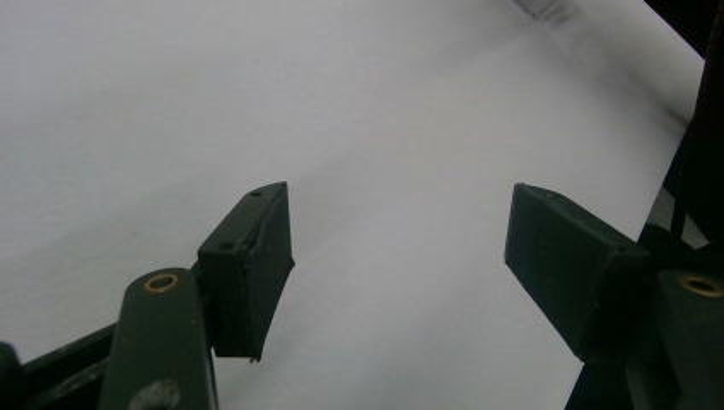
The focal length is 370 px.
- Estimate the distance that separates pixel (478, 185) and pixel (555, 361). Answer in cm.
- Approximately 10.3 cm.
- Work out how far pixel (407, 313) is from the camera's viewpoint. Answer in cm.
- That's 17.1 cm.
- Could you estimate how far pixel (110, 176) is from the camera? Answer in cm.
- Maybe 14.6 cm.
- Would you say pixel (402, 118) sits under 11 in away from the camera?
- Yes.
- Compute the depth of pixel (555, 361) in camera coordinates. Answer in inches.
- Close to 7.6 in.
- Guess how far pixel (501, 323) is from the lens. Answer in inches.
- 7.4 in.
